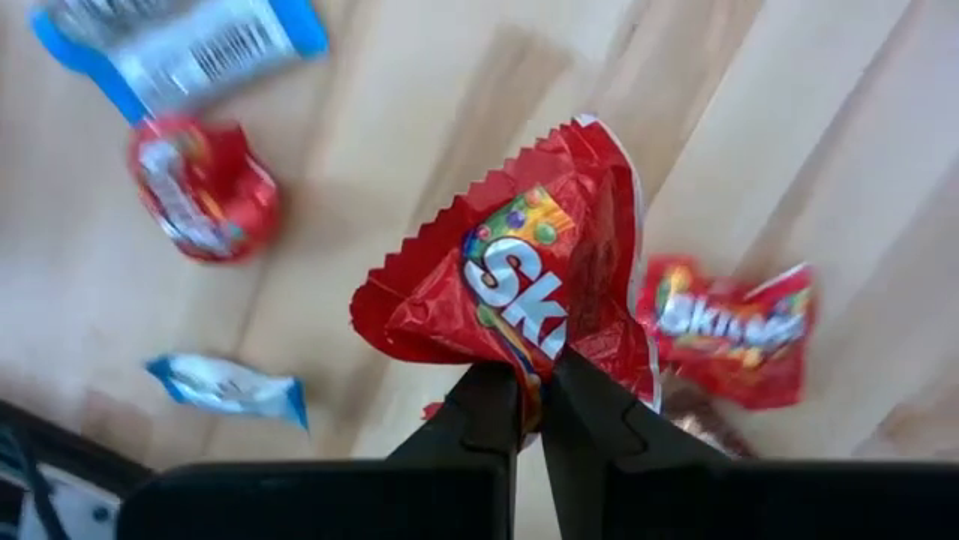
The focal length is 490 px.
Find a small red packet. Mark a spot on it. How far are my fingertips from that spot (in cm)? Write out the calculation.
Where the fingertips would meet: pixel (528, 360), depth ≈ 11.0 cm
Small red packet: pixel (727, 327), depth ≈ 18.4 cm
Forward = object depth - fingertip depth = 18.4 - 11.0 = 7.4 cm
Right of the fingertips ≈ 8.3 cm
Down from the fingertips ≈ 0.1 cm
Total distance = √(forward² + right² + down²) = √(7.4² + 8.3² + 0.1²) = 11.1 cm
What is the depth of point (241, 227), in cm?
19.9
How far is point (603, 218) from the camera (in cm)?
10.2
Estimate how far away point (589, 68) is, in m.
0.186
